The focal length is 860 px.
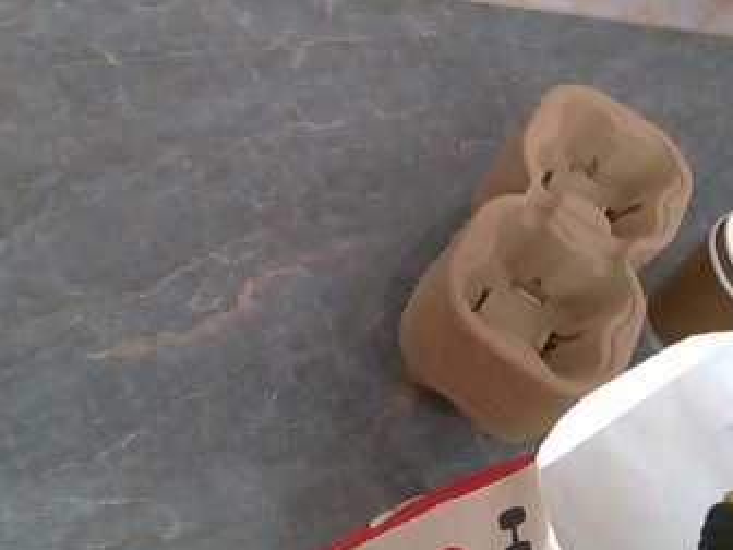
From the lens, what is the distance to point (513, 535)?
237 millimetres

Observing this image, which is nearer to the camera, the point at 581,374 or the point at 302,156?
the point at 581,374

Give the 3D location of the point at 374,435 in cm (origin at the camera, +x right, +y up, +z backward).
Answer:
(0.3, -9.2, -50.6)

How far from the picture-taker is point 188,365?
482 mm

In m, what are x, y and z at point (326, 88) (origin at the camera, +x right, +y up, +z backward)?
(-0.030, 0.136, -0.616)

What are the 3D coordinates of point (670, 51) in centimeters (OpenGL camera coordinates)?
(27.4, 20.3, -78.9)

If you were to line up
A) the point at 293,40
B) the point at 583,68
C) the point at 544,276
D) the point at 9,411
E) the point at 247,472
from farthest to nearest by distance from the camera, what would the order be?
the point at 583,68 > the point at 293,40 > the point at 544,276 > the point at 247,472 > the point at 9,411

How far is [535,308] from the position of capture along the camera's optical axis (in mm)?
504

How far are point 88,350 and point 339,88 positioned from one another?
27.1 centimetres

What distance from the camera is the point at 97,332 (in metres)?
0.470

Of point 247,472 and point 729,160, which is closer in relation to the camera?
point 247,472

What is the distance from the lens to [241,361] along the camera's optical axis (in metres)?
0.496

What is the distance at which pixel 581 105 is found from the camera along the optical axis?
54.3 cm

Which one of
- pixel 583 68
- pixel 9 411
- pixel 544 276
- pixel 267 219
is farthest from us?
pixel 583 68

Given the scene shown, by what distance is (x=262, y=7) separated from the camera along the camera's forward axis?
0.629m

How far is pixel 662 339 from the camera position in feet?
1.988

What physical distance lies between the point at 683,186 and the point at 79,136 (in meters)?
0.373

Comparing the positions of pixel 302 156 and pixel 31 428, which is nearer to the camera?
pixel 31 428

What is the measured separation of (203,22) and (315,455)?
316 millimetres

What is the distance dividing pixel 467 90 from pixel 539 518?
489 mm

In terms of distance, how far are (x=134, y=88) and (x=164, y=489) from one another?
0.263m

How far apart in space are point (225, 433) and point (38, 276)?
0.138 meters

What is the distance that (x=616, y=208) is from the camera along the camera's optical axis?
55.6cm
